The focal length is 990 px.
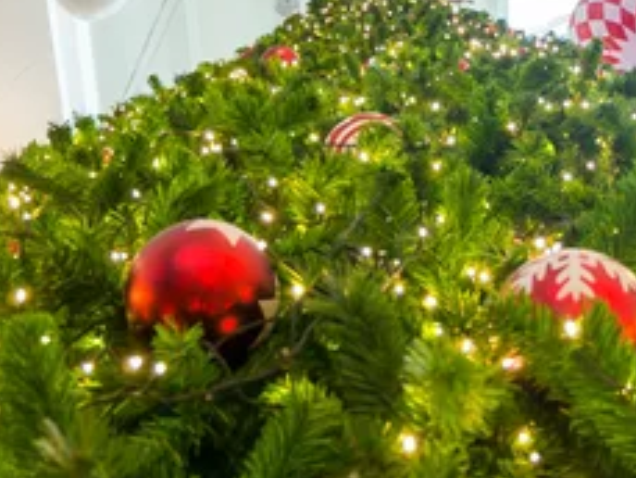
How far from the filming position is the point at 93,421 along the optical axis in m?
0.86

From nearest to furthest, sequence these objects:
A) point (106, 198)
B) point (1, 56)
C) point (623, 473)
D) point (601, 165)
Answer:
point (623, 473)
point (106, 198)
point (601, 165)
point (1, 56)

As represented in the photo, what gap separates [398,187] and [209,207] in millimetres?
348

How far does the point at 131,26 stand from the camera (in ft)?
40.6

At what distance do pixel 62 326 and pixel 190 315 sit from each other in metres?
0.32

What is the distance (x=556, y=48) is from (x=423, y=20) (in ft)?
2.73

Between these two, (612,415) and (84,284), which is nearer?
(612,415)

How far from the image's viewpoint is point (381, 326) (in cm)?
112

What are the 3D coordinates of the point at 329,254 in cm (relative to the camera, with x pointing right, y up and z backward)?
(2, -2, -163)

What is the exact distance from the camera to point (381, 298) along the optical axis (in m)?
1.13

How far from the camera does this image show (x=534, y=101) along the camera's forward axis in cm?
337

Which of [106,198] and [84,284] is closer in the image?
[84,284]

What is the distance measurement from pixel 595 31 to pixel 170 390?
21.1 feet

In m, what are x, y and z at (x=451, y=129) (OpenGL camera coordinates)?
(0.40, 0.32, -2.88)

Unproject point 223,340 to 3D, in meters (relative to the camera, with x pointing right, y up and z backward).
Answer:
(-0.12, -0.13, -1.32)

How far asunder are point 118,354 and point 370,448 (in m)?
0.58

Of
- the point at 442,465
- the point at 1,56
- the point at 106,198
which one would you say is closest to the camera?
the point at 442,465

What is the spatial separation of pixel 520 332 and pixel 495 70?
341cm

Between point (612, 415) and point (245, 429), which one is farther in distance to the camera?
point (245, 429)

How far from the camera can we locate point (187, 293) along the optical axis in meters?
1.30

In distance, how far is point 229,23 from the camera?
13.3 meters

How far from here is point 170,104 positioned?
3329 mm

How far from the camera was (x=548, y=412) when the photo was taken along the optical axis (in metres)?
1.19
